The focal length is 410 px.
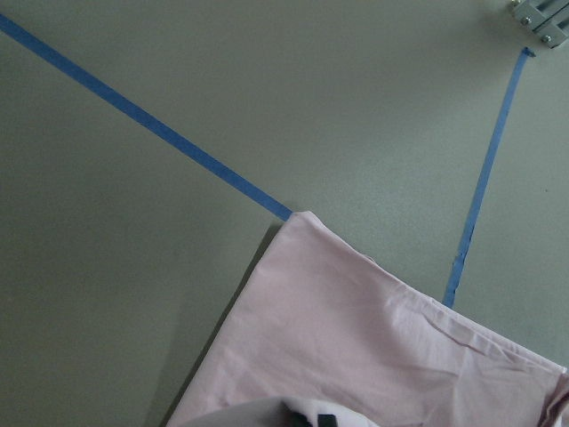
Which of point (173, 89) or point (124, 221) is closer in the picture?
point (124, 221)

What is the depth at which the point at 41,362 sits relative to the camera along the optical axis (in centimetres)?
22.4

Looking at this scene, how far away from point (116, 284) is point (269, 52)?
21.9 centimetres

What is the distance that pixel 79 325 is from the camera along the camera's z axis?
0.236 meters

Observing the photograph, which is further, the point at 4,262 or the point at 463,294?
the point at 463,294

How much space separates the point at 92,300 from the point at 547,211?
0.409 metres

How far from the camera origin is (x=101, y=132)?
0.273 m

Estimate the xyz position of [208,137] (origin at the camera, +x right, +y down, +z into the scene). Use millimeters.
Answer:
(-55, -57, 299)

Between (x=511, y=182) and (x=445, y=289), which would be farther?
(x=511, y=182)

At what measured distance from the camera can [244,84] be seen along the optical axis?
12.75 inches

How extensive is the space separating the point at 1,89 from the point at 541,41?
1.805 ft

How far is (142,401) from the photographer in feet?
0.773

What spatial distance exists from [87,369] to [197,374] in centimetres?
6.2

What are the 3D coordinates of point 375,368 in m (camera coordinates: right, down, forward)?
(0.064, 0.108, 0.292)

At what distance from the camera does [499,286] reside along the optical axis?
1.167 feet

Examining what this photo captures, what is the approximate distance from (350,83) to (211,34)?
0.409ft

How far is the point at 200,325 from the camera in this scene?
259mm

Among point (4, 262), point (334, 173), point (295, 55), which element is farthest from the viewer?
point (295, 55)

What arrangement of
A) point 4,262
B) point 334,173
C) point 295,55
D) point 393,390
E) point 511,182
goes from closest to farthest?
point 4,262, point 393,390, point 334,173, point 295,55, point 511,182

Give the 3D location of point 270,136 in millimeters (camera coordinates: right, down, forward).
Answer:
(-11, -61, 318)

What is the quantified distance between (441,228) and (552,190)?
0.157 meters

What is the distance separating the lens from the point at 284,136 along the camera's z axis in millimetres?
322

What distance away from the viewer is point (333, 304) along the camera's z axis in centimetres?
29.5
